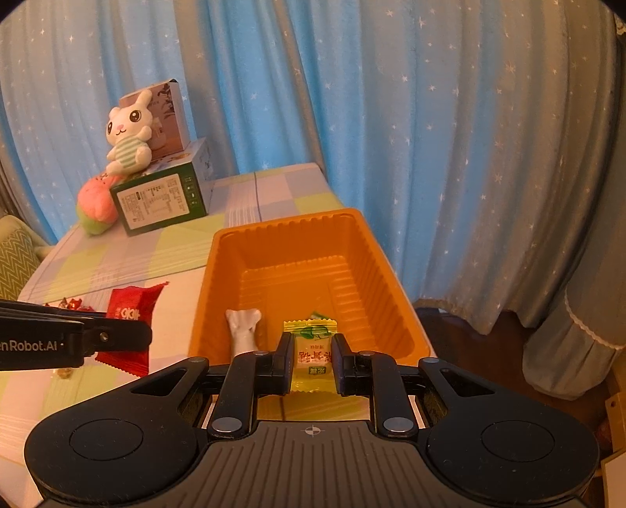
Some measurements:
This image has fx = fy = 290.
(1) How far is the surface at (317, 362) from me, looking through this camera (centimeters)?
Solution: 13.4 cm
(2) Checking: how far is the surface at (376, 193) from my camera right now (centimeters)?
Solution: 91.7 cm
(3) I want to know how far the surface at (185, 391) is from the surface at (336, 176). (in centimeters)
Solution: 89.7 cm
(4) does the surface at (336, 176) exceed 44 cm in distance from the camera
Solution: Yes
(5) Let me check the distance from the surface at (217, 64) to the surface at (189, 453). (in centimeters)
Solution: 88.2 cm
(6) Give me the range from the camera to the surface at (189, 453). (in centimeters)
Solution: 4.6 cm
